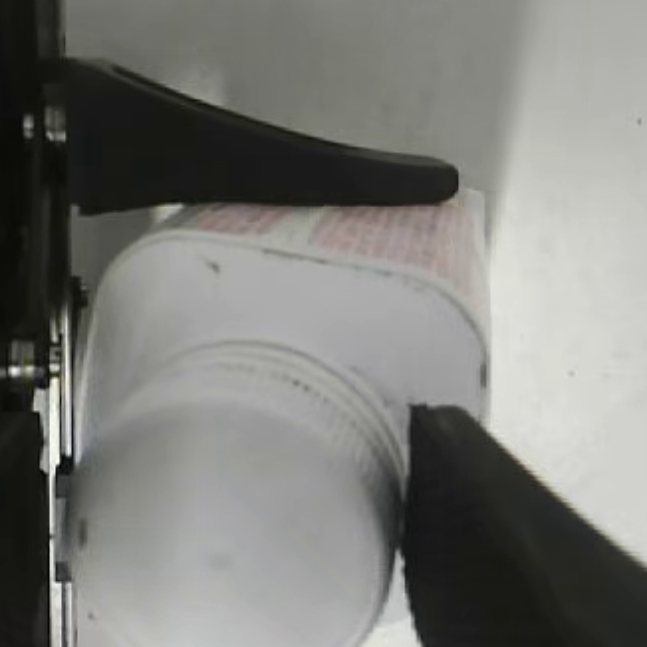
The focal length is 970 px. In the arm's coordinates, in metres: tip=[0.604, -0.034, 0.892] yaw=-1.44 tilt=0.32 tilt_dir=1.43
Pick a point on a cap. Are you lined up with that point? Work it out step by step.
Cap: at (233, 540)
Spot straight below the gripper: (223, 485)
Gap right in the image ≈ 0.004 m
Gap up in the image ≈ -0.002 m
Image right, in the arm's axes = (cos(yaw), sin(yaw)) = (cos(-1.44), sin(-1.44)) = (0.130, -0.991)
Image up, in the arm's axes = (-sin(yaw), cos(yaw)) = (0.991, 0.130)
Move = gap right * image right + gap up * image up = 0.004 * (0.130, -0.991) + (-0.002) * (0.991, 0.130) = (-0.001, -0.004) m
Goal = tip + move = (0.604, -0.034) + (-0.001, -0.004) = (0.603, -0.038) m
Length of the move = sqrt((-0.001)^2 + (-0.004)^2) = 0.004 m
Lined up (within 0.02 m)? 0.004 < 0.02, so yes
